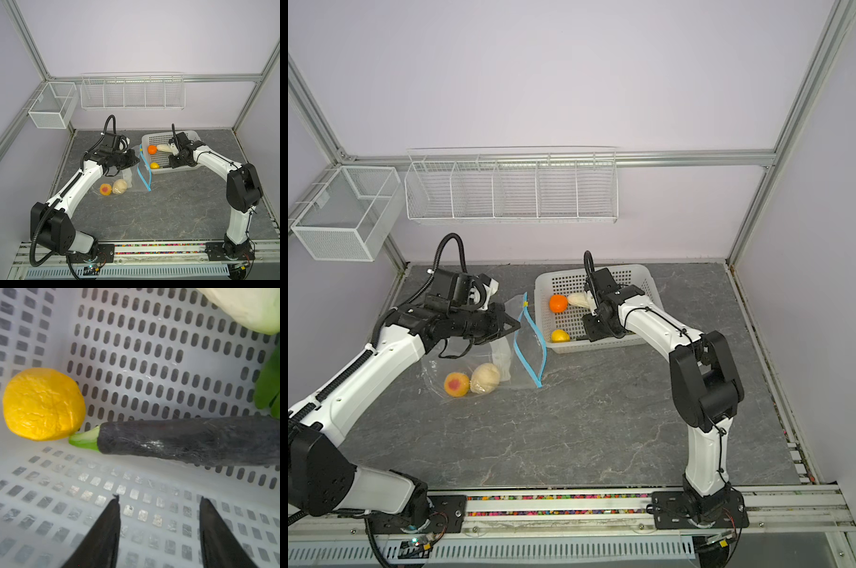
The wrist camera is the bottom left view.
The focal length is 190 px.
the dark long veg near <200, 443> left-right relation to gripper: right
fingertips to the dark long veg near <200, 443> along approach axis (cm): 4
